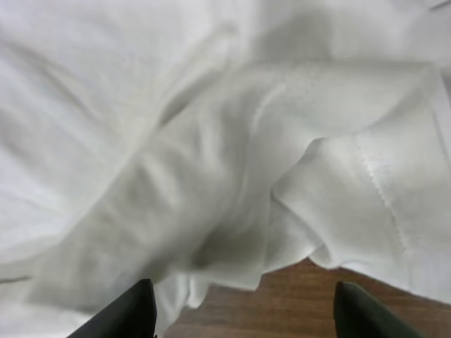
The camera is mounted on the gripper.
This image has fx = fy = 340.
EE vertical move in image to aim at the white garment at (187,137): Up.
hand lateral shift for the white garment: Left by 2.6 centimetres.
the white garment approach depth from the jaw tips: 5.9 centimetres.
